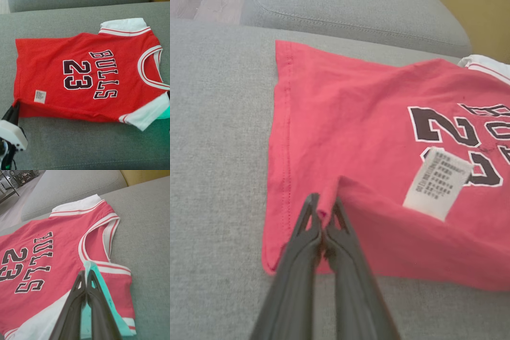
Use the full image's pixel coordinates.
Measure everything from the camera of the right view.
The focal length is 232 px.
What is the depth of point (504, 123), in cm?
26.1
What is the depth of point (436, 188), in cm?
11.6
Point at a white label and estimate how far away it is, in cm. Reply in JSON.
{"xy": [437, 182], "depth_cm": 11.5}
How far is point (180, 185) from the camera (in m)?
0.17
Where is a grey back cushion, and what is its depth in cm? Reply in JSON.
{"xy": [351, 18], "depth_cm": 47.4}
